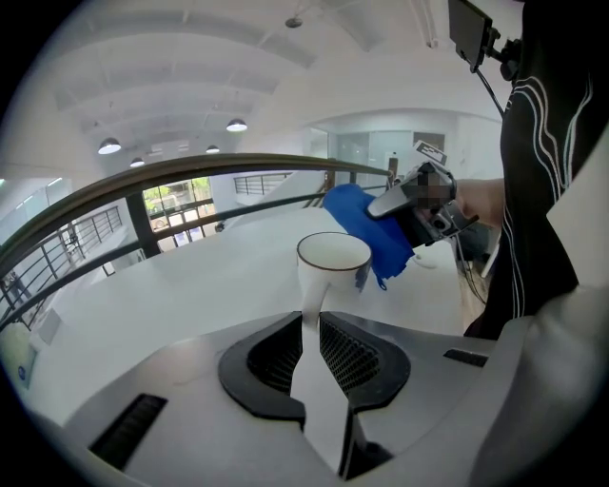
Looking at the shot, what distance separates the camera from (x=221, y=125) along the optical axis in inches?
151.12

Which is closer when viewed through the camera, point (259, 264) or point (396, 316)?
point (396, 316)

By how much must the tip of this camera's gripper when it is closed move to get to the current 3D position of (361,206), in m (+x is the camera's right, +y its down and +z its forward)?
(0.063, -0.102, 0.076)

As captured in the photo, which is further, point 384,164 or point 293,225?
point 384,164

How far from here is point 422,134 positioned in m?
2.895

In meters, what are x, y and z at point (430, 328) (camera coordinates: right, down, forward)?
(0.183, 0.130, 0.158)

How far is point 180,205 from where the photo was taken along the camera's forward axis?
4251 millimetres

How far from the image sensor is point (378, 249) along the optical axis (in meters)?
0.172

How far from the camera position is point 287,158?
27.54 inches

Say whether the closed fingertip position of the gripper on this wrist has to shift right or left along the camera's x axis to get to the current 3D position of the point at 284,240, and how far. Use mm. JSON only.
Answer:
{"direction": "left", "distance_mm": 75}

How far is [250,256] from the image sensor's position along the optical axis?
323 mm

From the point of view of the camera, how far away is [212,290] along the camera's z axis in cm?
22.1

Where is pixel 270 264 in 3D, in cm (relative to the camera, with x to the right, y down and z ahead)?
(-8.0, 4.7, 29.6)

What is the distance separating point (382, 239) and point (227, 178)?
6760mm

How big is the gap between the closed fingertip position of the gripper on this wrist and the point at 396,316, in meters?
0.159

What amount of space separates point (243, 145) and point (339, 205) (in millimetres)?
6391

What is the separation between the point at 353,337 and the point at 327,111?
4230mm

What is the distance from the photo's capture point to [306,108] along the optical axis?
2.944 m

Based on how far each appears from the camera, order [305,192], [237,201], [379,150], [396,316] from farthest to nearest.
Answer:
[237,201] → [379,150] → [305,192] → [396,316]

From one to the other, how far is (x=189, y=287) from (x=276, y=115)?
5.104 m

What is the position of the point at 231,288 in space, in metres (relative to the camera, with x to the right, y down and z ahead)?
(-0.135, 0.081, 0.229)

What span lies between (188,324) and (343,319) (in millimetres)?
215

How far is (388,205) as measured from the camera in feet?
0.565

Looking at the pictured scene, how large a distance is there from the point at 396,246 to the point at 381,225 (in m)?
0.033

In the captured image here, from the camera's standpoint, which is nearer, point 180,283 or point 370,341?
point 370,341

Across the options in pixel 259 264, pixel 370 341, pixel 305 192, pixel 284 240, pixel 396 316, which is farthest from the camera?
pixel 305 192

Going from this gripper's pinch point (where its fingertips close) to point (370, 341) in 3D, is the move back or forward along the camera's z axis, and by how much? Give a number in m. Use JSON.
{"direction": "back", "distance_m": 0.048}
